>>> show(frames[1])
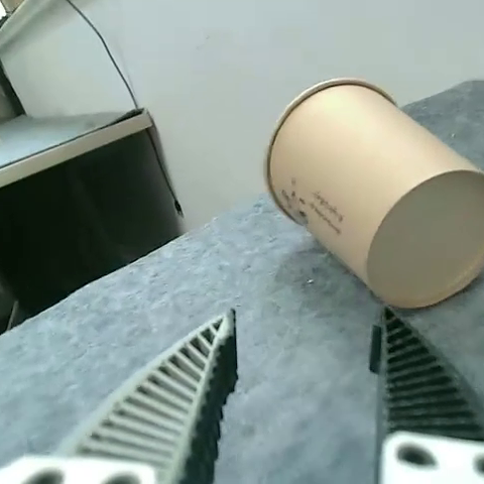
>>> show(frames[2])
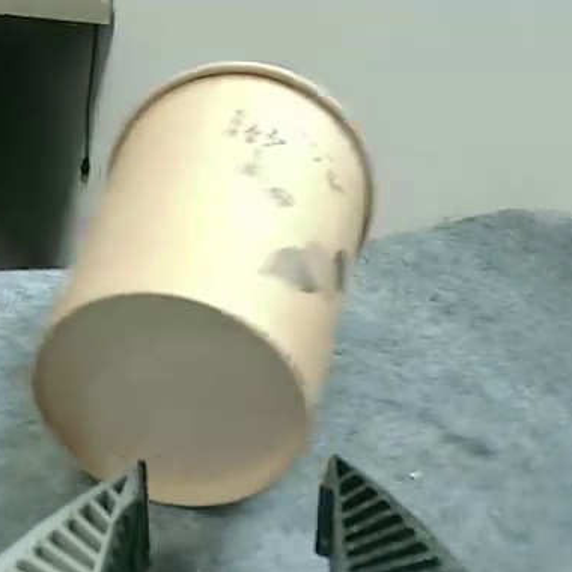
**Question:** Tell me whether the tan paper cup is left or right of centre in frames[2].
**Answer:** left

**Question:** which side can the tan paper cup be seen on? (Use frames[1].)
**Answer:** right

